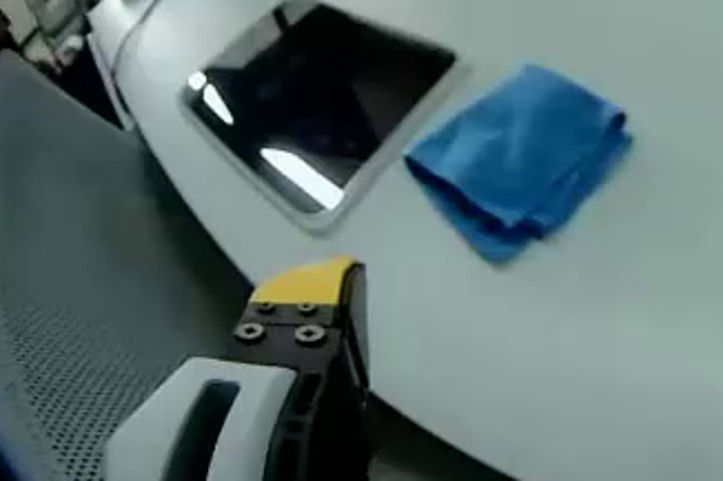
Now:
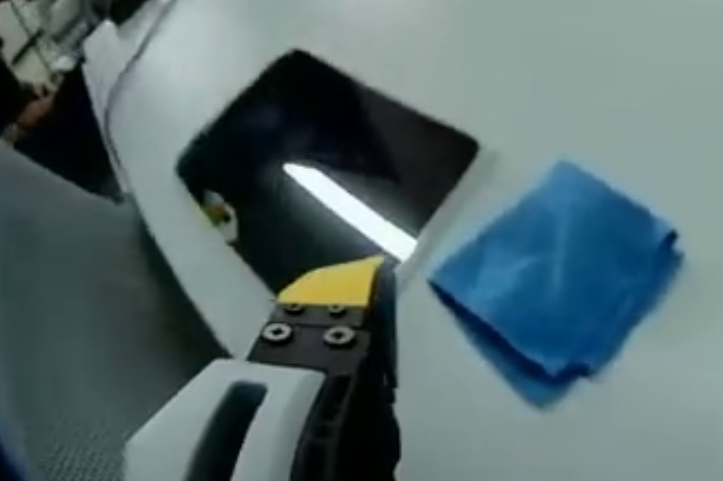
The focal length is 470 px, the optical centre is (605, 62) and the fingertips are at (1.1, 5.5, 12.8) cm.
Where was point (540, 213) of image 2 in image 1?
[505, 101]
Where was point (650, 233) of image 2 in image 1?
[601, 113]
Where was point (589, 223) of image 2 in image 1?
[548, 106]
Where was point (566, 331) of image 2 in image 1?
[523, 188]
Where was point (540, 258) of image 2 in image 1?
[503, 132]
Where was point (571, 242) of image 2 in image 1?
[531, 120]
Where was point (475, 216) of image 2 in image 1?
[449, 107]
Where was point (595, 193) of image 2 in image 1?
[555, 85]
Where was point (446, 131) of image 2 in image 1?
[425, 50]
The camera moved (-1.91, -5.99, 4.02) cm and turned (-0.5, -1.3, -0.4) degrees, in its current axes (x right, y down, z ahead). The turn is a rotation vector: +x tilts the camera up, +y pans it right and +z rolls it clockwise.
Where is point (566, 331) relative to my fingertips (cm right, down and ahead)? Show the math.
Match in image 1: (523, 188)
Lens distortion: too large to triangulate
Depth by eye ≈ 18.9 cm
Right of the camera ≈ -1.8 cm
Down from the camera ≈ 12.3 cm
From the fingertips = (right, down, depth) - fingertips = (-1.8, 12.3, 18.9) - (1.1, 5.5, 12.8) = (-2.9, 6.8, 6.1) cm
Is that point where the fingertips would close? no
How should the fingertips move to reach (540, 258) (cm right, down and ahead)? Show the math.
Match in image 1: (503, 132)
Lens distortion: too large to triangulate
Depth by eye ≈ 21.5 cm
Right of the camera ≈ -3.2 cm
Down from the camera ≈ 9.7 cm
From the fingertips = (right, down, depth) - fingertips = (-3.2, 9.7, 21.5) - (1.1, 5.5, 12.8) = (-4.3, 4.2, 8.7) cm
Is that point where the fingertips would close? no
